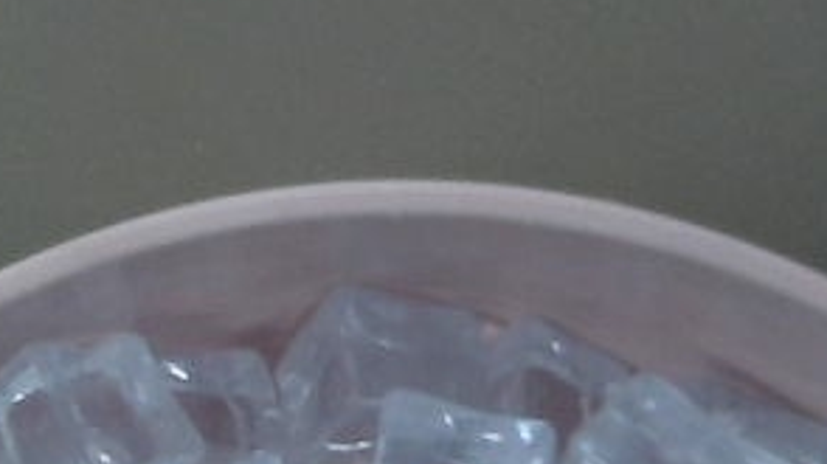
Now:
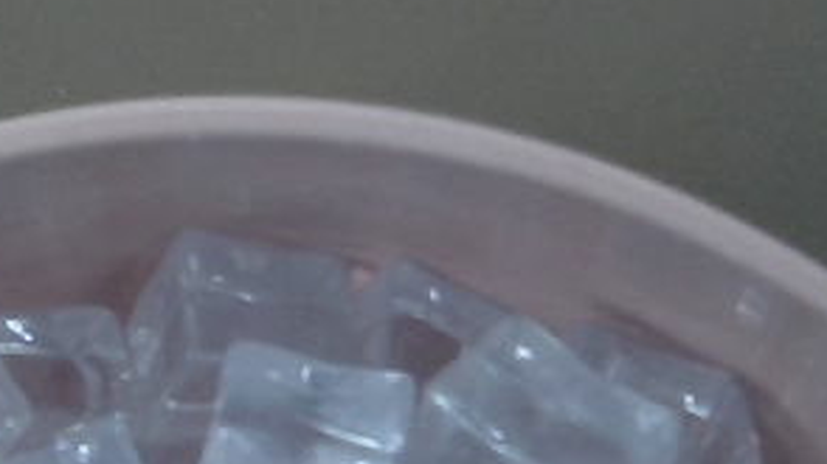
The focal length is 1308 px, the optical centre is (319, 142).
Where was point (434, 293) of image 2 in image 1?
[556, 345]
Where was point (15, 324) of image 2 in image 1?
[172, 364]
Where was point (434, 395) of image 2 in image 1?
[578, 443]
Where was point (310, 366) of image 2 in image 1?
[453, 412]
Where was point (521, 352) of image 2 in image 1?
[649, 405]
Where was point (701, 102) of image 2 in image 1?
[793, 172]
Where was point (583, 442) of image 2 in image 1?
out of view
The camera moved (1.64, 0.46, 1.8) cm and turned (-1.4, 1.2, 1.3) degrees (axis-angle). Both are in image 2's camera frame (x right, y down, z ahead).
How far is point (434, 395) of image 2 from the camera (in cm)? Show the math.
Same point in image 1: (578, 443)
Lens distortion: small
Without the rotation = (578, 443) rotated by (1.4, -1.2, -1.3) degrees = (555, 403)
Parallax in x = 555 - 434 = 121 px
Pixels from centre = 555 - 319 = 236 px
Depth = (focal length * move right - pixels from centre * move ahead) / parallax = (1308 * 1.64 - 236 * 1.8) / 121 = (2145.12 - 424.8) / 121 = 1720.32 / 121 = 14.2 cm
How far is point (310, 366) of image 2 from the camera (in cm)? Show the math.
Same point in image 1: (453, 412)
Lens distortion: small
Without the rotation = (453, 412) rotated by (1.4, -1.2, -1.3) degrees = (430, 376)
Parallax in x = 430 - 310 = 120 px
Pixels from centre = 430 - 319 = 111 px
Depth = (focal length * move right - pixels from centre * move ahead) / parallax = (1308 * 1.64 - 111 * 1.8) / 120 = (2145.12 - 199.8) / 120 = 1945.32 / 120 = 16.2 cm
